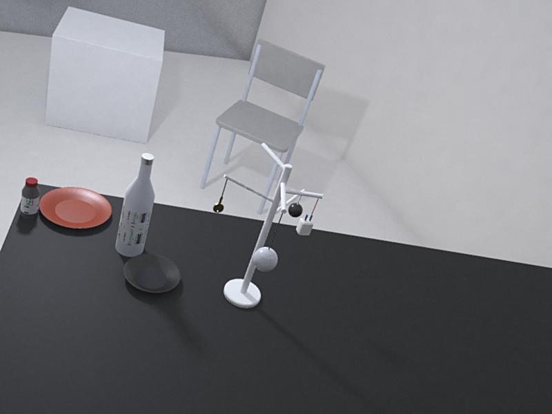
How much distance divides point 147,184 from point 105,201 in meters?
0.299

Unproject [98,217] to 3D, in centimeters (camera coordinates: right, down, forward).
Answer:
(-51.3, 2.9, 159.4)

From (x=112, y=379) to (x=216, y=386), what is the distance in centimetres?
22.9

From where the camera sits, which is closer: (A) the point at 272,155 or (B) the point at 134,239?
(A) the point at 272,155

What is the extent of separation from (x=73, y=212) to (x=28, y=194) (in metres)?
0.145

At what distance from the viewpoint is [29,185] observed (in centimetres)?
146.3

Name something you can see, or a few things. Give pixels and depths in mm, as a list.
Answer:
- ball (265, 259): 1259 mm
- plate (152, 272): 1480 mm
- bottle (136, 211): 1427 mm

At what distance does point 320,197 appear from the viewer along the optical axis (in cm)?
130.3

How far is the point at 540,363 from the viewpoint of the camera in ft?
5.479

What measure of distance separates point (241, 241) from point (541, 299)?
1.104 meters

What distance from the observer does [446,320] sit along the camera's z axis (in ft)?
5.584

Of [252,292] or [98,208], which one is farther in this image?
[98,208]

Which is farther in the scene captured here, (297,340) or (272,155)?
(297,340)

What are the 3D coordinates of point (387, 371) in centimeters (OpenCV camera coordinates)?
(29.2, 43.2, 144.9)

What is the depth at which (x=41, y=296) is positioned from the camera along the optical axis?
1.309 m

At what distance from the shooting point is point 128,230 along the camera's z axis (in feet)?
4.794

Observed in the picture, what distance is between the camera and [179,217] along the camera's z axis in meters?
1.722

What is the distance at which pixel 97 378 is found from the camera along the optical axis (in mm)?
1176
